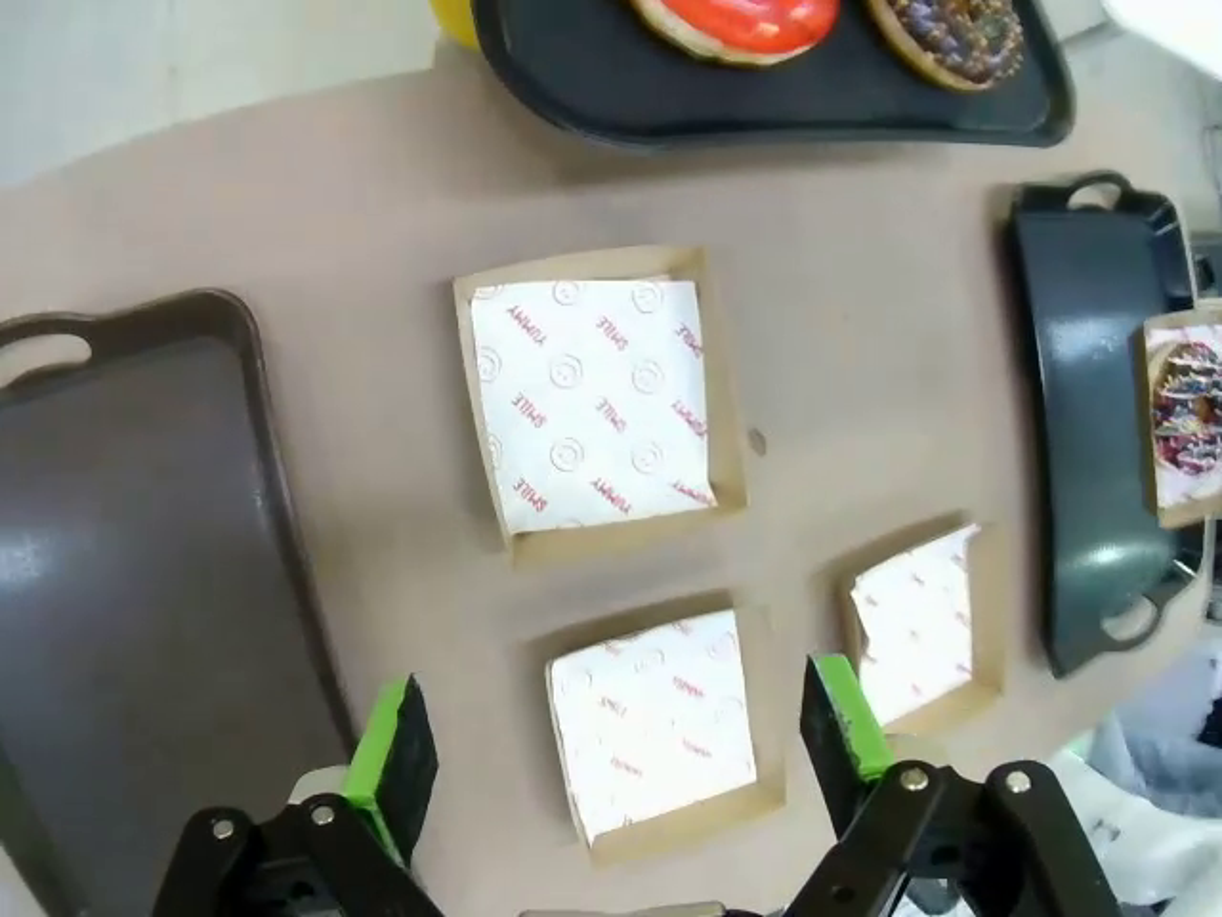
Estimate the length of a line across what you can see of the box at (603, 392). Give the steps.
Real size ≈ 15.6 cm
Endpoints: (577, 254), (634, 547)
Size in pixels = sqrt((634 - 577)^2 + (547 - 254)^2) = 298 px
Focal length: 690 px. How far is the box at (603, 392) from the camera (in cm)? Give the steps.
Distance = focal length * real size / size in pixels = 690 * 15.6 / 298 = 36.1 cm
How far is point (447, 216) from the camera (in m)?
0.336
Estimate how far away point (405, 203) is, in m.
0.330
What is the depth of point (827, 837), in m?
0.440
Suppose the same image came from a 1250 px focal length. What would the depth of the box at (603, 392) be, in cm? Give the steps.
Distance = focal length * real size / size in pixels = 1250 * 15.6 / 298 = 65.4 cm
